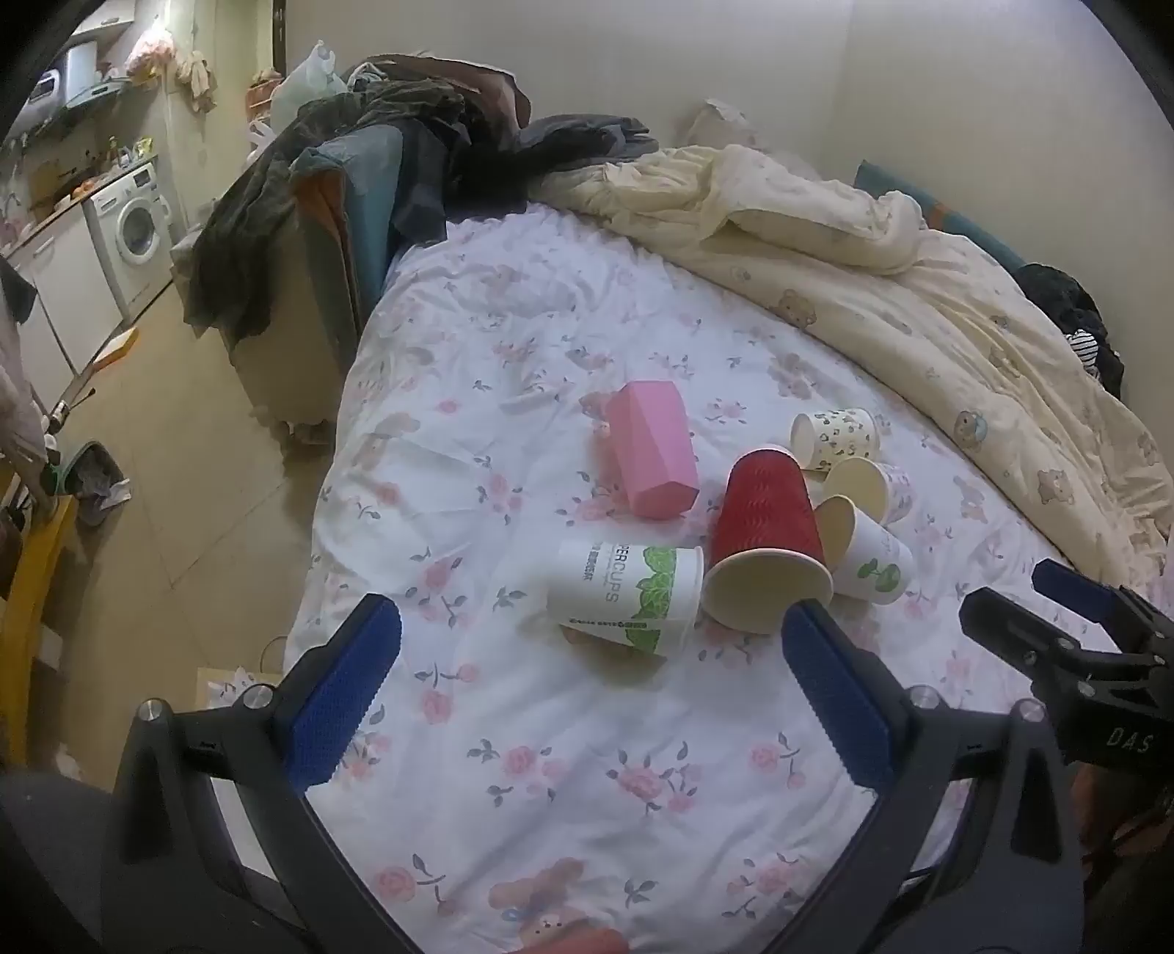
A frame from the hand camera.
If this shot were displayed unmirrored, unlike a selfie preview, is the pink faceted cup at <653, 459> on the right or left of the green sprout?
left
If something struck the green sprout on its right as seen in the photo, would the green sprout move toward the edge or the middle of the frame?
the middle
